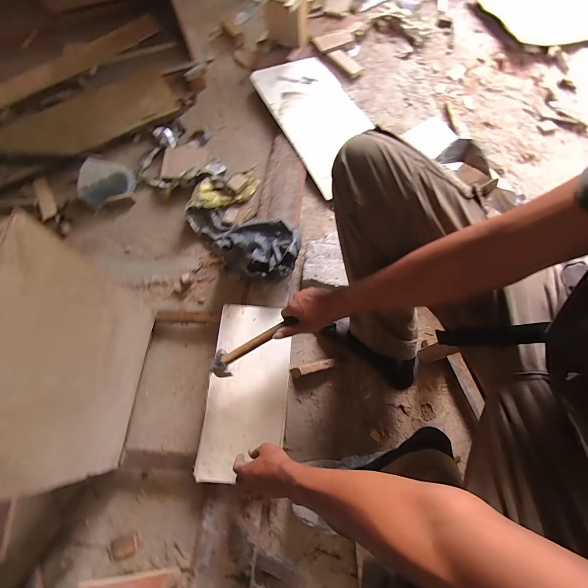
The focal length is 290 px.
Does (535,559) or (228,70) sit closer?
(535,559)

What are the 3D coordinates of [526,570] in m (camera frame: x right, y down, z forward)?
(0.152, 0.180, 0.190)

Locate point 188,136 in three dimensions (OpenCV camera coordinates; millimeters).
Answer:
(-346, -516, 953)

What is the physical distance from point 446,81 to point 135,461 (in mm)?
1508

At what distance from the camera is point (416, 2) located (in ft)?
3.88

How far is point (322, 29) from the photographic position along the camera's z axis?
3.539 ft

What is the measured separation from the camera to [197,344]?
738mm

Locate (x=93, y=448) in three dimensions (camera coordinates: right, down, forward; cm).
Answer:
(-37.4, 28.8, 54.3)

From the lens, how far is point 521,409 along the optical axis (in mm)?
325

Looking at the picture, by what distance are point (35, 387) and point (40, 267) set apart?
17.3 centimetres

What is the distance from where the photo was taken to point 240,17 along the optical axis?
1.12 m

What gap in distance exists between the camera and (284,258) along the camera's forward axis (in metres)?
0.68

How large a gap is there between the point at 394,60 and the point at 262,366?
1.17 m

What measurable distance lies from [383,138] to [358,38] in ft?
3.14

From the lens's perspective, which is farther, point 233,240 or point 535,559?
point 233,240

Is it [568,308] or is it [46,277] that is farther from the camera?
[46,277]

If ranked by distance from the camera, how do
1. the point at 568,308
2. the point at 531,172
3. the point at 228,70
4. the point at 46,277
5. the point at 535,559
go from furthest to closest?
the point at 228,70, the point at 531,172, the point at 46,277, the point at 568,308, the point at 535,559

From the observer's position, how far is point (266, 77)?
979mm

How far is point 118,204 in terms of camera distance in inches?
34.22

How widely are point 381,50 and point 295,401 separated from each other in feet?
4.08

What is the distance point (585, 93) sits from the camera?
40.63 inches

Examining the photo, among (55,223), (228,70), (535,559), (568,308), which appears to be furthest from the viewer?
(228,70)

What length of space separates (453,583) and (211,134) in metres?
1.10
